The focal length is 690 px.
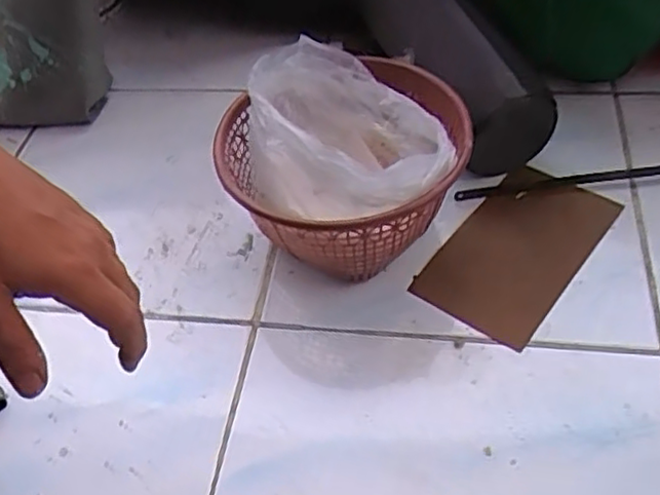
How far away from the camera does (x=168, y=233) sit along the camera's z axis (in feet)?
2.07

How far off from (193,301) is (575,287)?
0.31m

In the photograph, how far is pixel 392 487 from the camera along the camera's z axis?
46.1 cm

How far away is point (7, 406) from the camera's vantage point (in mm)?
521

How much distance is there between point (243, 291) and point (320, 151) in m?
0.15

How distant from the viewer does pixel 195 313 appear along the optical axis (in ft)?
1.85

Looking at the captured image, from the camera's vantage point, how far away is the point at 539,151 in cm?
66.1

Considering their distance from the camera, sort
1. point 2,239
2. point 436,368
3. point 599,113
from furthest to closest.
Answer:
point 599,113 → point 436,368 → point 2,239

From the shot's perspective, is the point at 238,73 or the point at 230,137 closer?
the point at 230,137

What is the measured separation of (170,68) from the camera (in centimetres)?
81.9

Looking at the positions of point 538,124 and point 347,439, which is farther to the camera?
point 538,124

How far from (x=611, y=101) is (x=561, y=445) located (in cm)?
40.7

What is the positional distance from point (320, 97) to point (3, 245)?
0.35 metres

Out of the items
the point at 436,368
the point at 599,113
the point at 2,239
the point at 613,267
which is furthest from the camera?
the point at 599,113

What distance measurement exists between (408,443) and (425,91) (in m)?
0.29

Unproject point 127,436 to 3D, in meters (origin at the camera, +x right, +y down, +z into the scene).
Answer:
(-0.146, 0.137, 0.496)

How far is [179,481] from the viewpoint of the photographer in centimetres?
46.8

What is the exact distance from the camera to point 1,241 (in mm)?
305

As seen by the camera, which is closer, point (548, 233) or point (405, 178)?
point (405, 178)

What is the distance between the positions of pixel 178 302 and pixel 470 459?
0.26m

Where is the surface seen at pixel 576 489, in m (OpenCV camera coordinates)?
(0.158, 0.155, 0.449)

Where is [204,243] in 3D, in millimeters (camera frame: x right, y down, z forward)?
(-112, -3, 618)

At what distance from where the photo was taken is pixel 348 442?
484 millimetres
